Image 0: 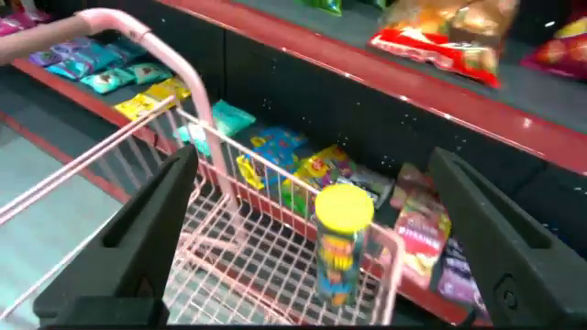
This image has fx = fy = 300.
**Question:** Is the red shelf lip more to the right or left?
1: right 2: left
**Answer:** 1

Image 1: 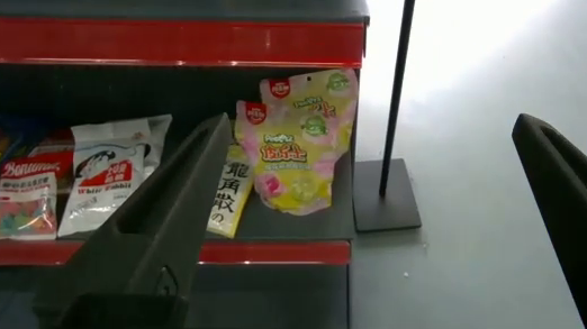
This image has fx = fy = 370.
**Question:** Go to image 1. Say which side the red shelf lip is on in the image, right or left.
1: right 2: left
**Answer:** 2

